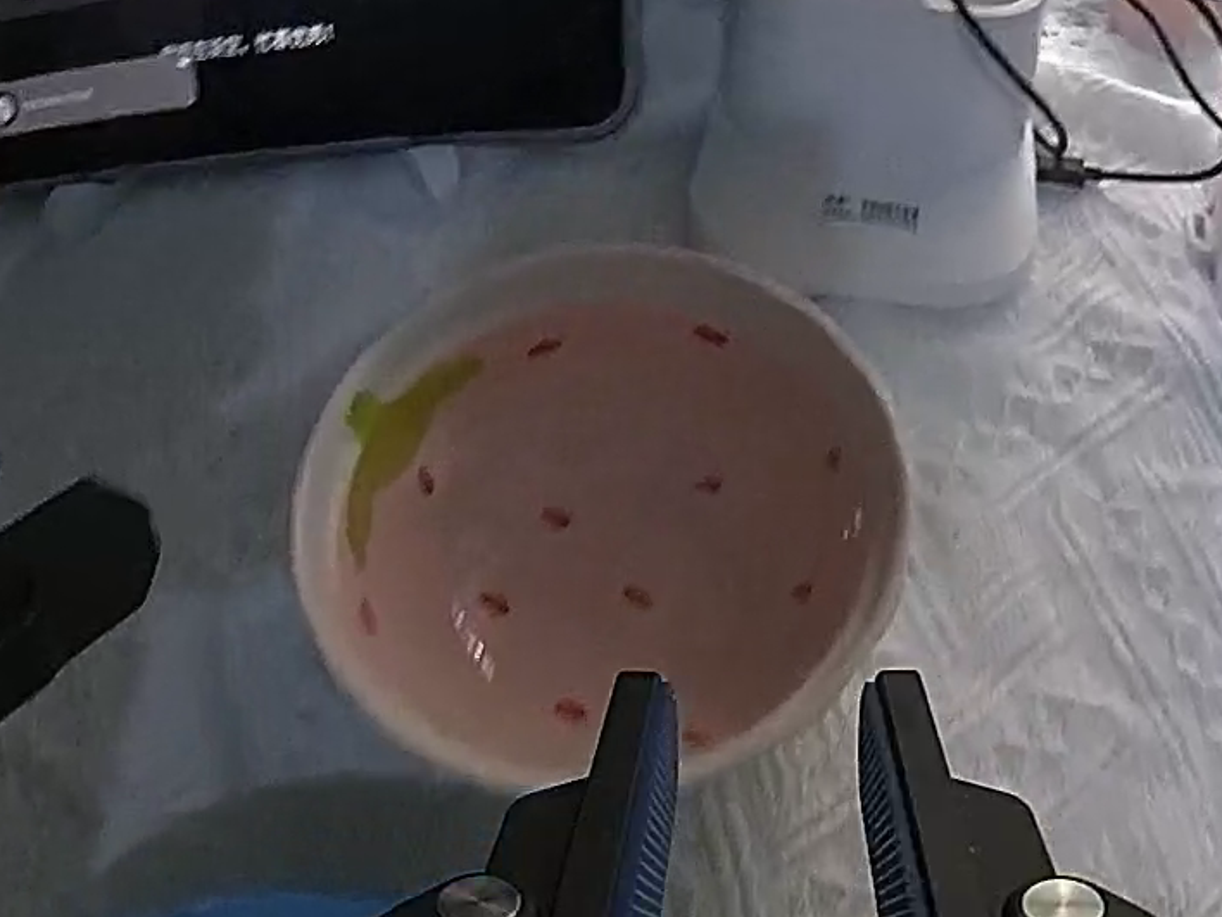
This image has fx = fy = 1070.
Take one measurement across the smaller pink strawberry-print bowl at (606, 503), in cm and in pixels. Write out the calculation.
Real span ≈ 11.9 cm
Edge pixels: (291, 533), (909, 497)
Span in the image = sqrt((909 - 291)^2 + (533 - 497)^2) = 619 px
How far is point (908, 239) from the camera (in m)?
0.297
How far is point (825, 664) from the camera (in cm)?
18.2
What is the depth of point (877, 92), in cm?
28.3
